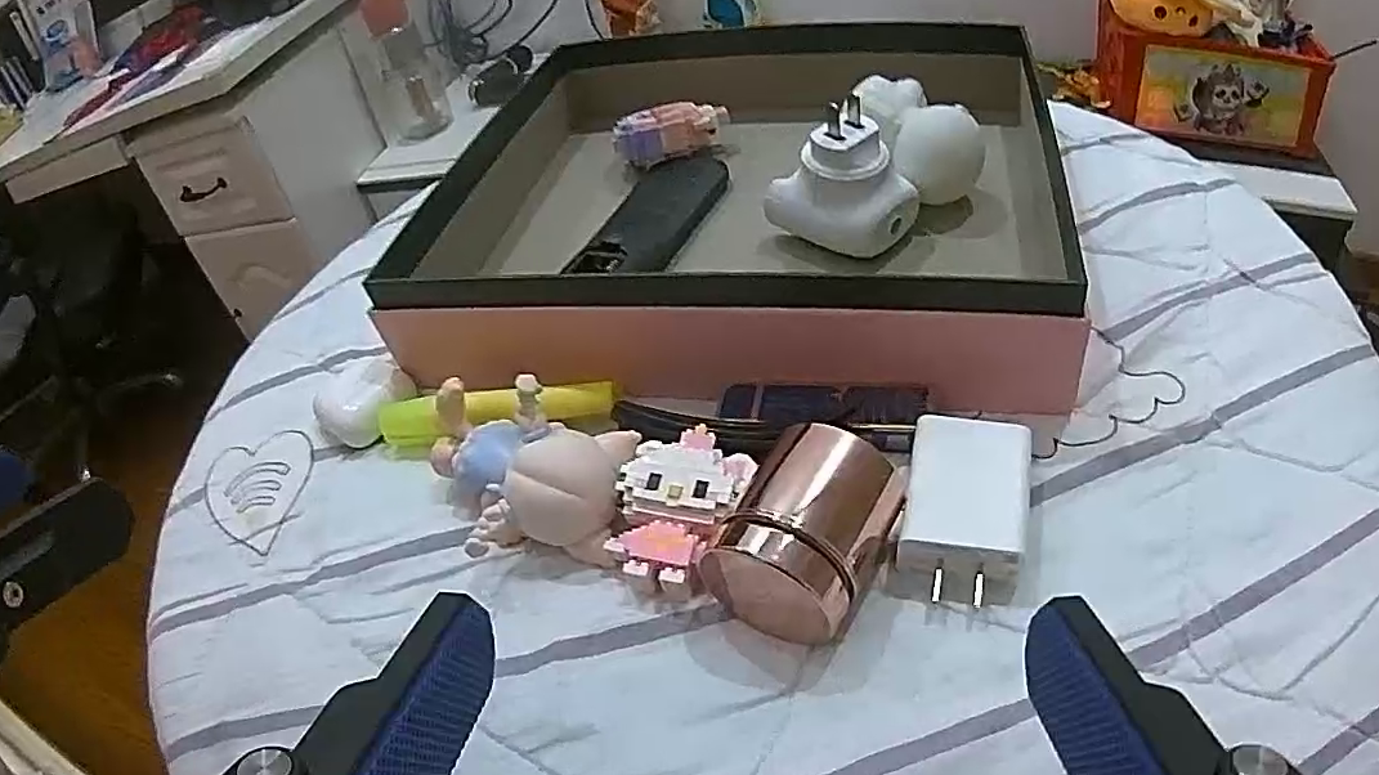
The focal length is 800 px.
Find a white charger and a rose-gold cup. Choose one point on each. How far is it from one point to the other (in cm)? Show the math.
White charger: at (966, 489), depth ≈ 24.1 cm
Rose-gold cup: at (795, 559), depth ≈ 21.3 cm
Offset across the image ≈ 5.7 cm
Depth offset = 24.1 - 21.3 = 2.8 cm
Total distance = sqrt(offset across the image^2 + depth offset^2) = sqrt(5.7^2 + 2.8^2) = 6.4 cm
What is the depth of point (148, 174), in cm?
95.9
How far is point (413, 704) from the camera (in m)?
0.084
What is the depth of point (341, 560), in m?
0.275
